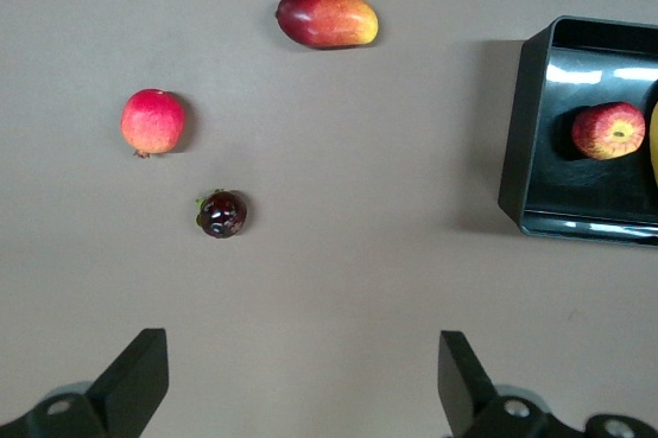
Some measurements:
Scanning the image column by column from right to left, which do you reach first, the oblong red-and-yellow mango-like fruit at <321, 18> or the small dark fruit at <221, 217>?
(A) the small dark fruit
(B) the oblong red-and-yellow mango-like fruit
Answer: B
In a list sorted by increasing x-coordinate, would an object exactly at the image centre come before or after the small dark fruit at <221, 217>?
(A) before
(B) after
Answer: B
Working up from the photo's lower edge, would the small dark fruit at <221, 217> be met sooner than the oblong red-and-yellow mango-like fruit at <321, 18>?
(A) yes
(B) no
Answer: A
